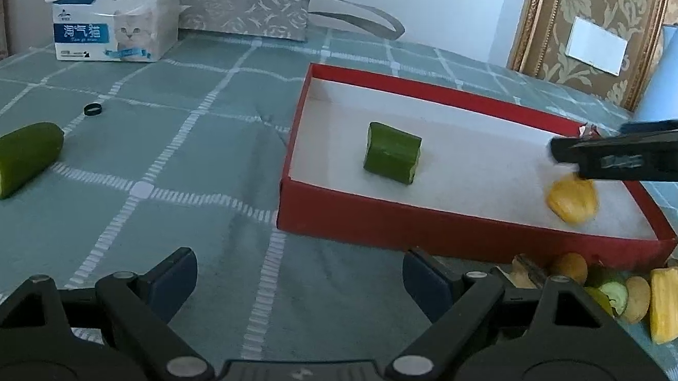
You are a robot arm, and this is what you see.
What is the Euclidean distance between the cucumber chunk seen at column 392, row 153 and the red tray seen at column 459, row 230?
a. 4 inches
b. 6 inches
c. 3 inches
c
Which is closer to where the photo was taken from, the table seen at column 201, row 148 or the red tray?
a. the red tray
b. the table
a
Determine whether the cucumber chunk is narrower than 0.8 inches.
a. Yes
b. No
b
